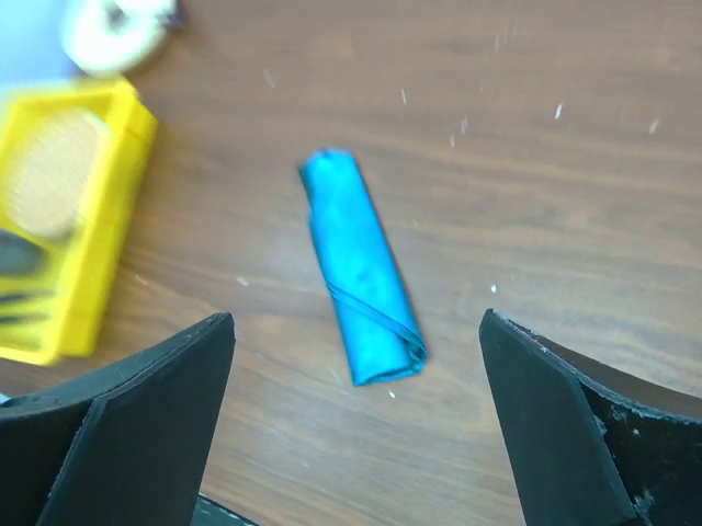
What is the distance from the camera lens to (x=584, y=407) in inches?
3.21

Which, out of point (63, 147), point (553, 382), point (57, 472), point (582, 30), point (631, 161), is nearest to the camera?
point (57, 472)

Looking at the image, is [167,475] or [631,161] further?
[631,161]

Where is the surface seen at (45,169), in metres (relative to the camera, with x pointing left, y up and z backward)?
(0.444, 0.142, -0.602)

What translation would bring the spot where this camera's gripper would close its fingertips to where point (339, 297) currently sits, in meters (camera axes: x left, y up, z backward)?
(0.019, -0.009, -0.277)

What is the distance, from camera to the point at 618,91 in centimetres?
41.8

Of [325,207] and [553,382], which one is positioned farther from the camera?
[325,207]

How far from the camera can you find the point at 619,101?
1.364ft

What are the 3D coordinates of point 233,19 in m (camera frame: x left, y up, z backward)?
(0.183, 0.362, -0.616)

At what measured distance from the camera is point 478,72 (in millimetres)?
471

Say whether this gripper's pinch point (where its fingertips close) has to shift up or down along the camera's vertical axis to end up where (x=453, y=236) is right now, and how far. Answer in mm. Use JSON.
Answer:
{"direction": "up", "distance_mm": 52}

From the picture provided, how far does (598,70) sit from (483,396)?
1.125 ft

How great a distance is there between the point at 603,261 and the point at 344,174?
268 millimetres

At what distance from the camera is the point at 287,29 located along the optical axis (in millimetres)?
577

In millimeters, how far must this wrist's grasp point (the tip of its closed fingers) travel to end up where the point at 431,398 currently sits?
281

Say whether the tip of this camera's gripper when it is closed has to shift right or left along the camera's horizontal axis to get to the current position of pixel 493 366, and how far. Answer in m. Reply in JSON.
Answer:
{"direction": "right", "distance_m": 0.044}

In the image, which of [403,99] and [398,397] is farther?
[403,99]

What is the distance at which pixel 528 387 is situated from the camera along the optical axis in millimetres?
109

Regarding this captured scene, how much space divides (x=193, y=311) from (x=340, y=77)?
1.101ft

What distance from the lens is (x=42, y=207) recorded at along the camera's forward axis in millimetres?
585

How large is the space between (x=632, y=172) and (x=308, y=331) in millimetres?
349

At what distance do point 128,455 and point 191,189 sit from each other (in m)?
0.527

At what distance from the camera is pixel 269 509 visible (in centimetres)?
42.4

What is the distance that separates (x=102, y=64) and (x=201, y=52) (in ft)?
0.553

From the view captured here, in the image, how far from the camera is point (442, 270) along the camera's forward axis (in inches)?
16.88

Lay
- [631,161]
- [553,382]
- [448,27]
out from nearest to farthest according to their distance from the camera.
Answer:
1. [553,382]
2. [631,161]
3. [448,27]

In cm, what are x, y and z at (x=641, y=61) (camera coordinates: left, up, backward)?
(-27.6, 20.4, -41.8)
